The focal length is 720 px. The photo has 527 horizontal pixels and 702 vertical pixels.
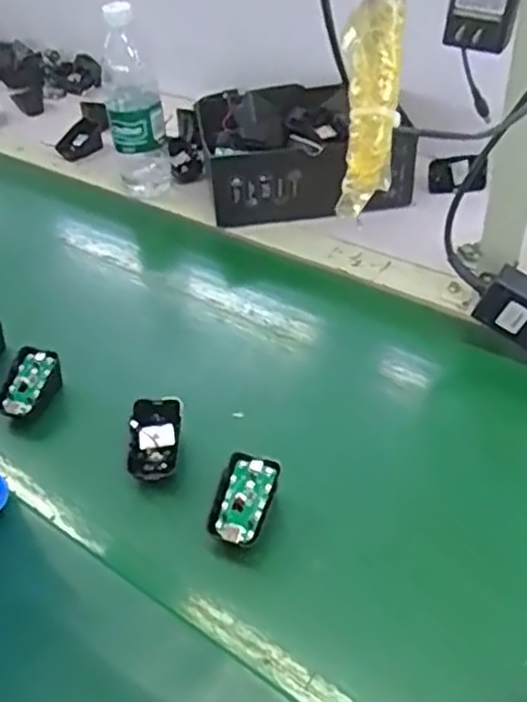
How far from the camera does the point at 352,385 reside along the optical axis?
0.703 m

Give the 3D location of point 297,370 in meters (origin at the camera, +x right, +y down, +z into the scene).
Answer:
(0.032, 0.018, 0.685)

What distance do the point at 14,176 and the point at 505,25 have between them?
0.966 m

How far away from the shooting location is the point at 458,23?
21.94 inches

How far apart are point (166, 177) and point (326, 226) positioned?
0.237m

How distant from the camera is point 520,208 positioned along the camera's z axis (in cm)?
62.5

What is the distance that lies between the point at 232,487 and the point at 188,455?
0.296ft

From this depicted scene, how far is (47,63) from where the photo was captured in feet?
4.152

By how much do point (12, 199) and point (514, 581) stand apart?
109.8 centimetres

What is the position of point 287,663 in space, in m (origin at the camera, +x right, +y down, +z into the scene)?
(0.016, 0.207, 0.478)

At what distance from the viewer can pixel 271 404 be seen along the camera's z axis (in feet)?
2.212

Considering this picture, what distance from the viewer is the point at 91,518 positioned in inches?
23.18

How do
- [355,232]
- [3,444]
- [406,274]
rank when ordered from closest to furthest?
[3,444]
[406,274]
[355,232]

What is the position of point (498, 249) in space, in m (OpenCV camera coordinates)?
(0.207, -0.090, 0.650)

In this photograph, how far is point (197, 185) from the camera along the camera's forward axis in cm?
96.2

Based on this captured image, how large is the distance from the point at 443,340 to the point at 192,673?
0.412 m

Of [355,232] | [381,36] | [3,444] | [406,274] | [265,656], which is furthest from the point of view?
[355,232]

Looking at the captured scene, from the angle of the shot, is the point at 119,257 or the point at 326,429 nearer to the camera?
the point at 326,429

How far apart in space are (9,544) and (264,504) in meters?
0.194

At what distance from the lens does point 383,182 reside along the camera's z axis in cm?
25.6

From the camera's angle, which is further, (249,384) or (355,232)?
(355,232)

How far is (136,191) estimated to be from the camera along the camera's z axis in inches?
37.44

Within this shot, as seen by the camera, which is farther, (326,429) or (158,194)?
(158,194)
